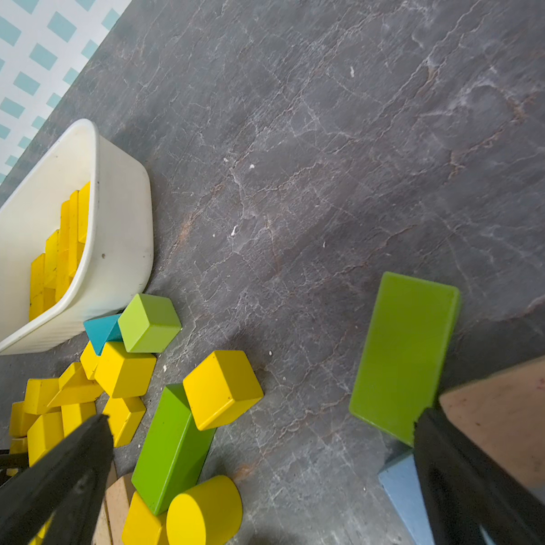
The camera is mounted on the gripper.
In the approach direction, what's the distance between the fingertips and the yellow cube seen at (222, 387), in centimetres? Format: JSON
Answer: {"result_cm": 5.8}
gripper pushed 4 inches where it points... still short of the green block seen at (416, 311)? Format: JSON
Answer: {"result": false}
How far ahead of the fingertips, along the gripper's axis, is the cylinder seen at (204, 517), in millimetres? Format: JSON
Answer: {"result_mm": 23}
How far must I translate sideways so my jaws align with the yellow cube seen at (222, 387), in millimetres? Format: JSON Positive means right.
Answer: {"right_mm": -21}
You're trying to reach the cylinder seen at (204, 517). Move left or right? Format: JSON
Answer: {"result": "left"}
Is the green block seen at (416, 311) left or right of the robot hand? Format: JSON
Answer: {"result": "right"}
